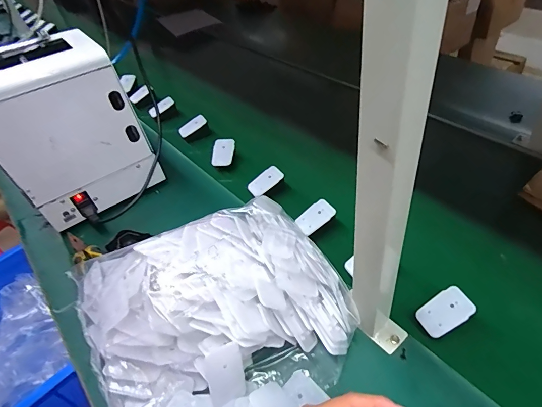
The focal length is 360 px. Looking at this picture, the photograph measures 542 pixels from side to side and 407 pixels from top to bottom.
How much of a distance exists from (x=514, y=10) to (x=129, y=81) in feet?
6.009

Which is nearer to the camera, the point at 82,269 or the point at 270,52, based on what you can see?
the point at 82,269

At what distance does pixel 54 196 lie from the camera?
651 mm

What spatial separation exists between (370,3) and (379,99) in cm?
6.2

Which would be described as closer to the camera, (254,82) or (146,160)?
(146,160)

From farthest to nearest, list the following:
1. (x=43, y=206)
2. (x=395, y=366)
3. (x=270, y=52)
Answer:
1. (x=270, y=52)
2. (x=43, y=206)
3. (x=395, y=366)

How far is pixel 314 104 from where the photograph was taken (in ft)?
5.851

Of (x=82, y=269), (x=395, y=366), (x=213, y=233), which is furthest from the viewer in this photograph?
(x=82, y=269)

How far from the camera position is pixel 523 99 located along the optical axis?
838 mm

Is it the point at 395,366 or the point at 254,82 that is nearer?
the point at 395,366

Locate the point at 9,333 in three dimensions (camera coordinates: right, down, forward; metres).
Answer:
(-0.502, 0.251, 0.741)

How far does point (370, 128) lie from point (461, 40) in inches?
64.03

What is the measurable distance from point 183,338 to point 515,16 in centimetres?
214.8

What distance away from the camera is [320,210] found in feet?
1.967

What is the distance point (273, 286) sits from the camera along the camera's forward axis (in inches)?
17.37

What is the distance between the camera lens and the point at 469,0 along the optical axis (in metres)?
1.355

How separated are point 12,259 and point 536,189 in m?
1.094

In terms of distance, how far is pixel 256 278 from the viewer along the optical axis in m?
0.439

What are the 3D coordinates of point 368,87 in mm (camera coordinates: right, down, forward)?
(71, -84, 253)

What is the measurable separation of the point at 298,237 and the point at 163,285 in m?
0.186

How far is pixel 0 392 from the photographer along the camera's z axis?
0.686m

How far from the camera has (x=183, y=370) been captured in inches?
17.33

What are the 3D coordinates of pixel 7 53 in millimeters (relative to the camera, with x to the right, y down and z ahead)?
(-423, -242, 621)
